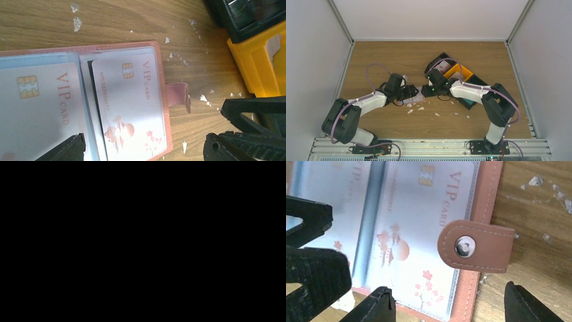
Distance from the claw tips to the salmon-pink card holder at column 492, row 192 is estimated at 0.067 metres.
To be in line with the pale whitish-pink VIP card at column 416, row 225, the fingertips should slide 0.019 metres left.
In camera coordinates, the pale whitish-pink VIP card at column 416, row 225 has a depth of 0.153 metres.
